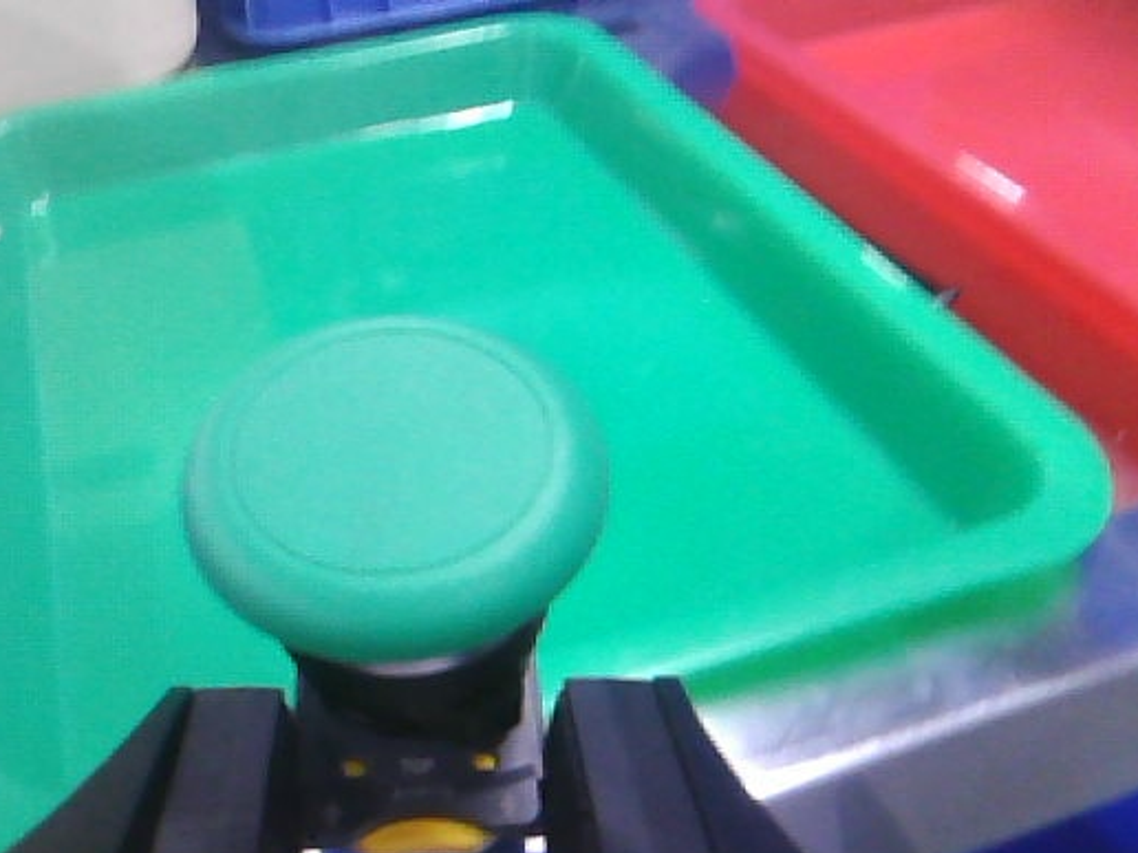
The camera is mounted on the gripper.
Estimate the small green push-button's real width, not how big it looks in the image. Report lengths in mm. 36 mm
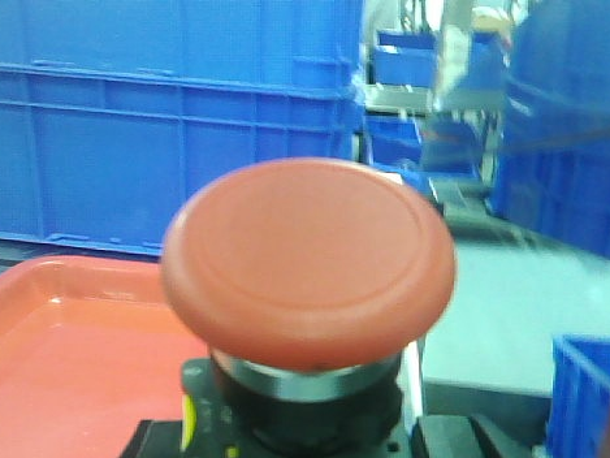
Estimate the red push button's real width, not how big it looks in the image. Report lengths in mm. 41 mm
